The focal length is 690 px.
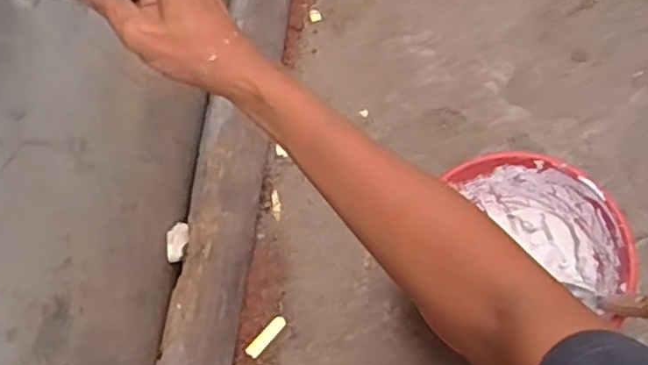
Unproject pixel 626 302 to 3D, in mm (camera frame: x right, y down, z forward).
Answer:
(324, 128, 705)

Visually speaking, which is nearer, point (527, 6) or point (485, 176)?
point (485, 176)

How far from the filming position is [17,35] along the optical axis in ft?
1.642

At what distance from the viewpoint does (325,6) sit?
105.9 cm

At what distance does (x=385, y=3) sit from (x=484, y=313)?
74.0 centimetres

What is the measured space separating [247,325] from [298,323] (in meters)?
0.061

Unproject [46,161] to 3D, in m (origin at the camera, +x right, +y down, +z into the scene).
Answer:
(-0.209, -0.015, 0.557)

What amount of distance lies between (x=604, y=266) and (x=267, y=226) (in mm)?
424

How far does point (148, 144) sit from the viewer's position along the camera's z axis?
2.406 feet

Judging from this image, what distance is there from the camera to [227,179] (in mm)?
852

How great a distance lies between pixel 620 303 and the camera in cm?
71.1

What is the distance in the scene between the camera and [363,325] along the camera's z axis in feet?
2.802

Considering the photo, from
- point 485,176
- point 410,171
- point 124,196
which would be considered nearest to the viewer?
point 410,171

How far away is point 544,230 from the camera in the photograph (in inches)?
33.62

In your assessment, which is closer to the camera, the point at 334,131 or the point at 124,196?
the point at 334,131

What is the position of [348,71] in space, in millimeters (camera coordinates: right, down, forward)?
(39, -157, 988)

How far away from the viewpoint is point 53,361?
57.5cm

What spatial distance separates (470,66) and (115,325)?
1.933 ft

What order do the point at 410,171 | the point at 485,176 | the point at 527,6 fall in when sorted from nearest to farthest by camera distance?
1. the point at 410,171
2. the point at 485,176
3. the point at 527,6

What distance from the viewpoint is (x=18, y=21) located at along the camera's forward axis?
49.7 cm

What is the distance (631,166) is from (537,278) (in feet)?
1.914

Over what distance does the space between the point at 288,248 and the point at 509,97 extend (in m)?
0.382

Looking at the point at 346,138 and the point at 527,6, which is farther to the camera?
the point at 527,6
